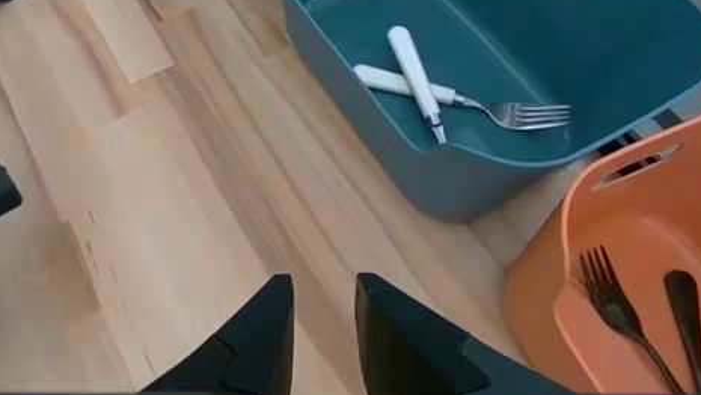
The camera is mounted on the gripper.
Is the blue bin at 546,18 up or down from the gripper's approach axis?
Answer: up
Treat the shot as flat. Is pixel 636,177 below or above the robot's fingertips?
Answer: above
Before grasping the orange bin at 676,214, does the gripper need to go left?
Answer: no
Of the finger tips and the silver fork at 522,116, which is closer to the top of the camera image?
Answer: the silver fork at 522,116
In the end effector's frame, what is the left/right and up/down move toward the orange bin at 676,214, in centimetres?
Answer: right 26.7 / down 6.9
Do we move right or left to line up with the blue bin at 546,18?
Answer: right
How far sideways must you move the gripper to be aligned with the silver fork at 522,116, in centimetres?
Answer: right 18.1
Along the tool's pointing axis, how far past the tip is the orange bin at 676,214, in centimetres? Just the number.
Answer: 22.3
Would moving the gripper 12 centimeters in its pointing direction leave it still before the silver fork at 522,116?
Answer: yes
